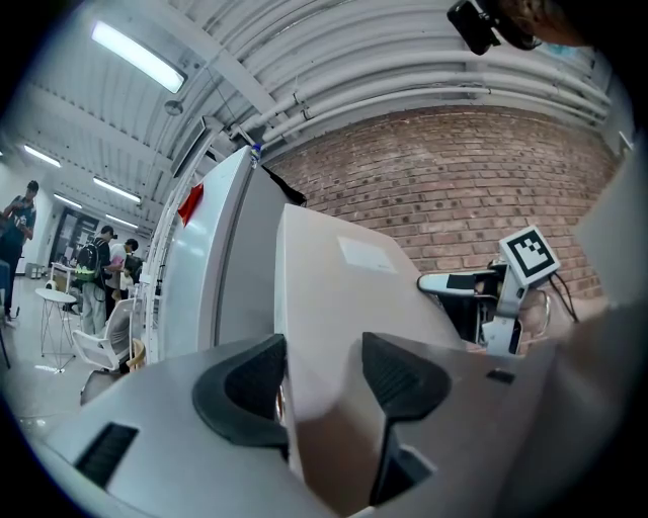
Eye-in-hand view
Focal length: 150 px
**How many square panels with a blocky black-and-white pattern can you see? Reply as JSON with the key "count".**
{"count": 1}

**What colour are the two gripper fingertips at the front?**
Black

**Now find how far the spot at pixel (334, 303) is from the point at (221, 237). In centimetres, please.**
33.8 cm

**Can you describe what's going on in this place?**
A gripper with two fingers is positioned around a large pale panel or box in a room with a brick wall and exposed ceiling pipes. Another piece of equipment with a patterned marker on it is at the right. On the left, a few people are standing in the background near a small round table and a chair.

